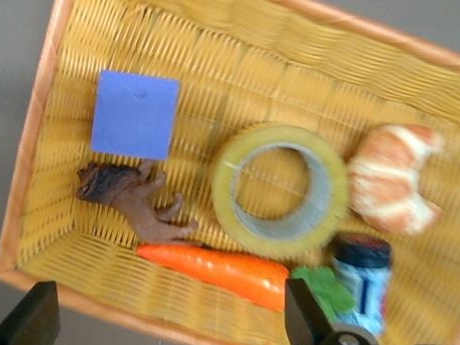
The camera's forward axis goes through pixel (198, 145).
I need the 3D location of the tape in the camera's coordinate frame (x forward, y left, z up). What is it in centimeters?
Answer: (32.7, -8.9, -7.3)
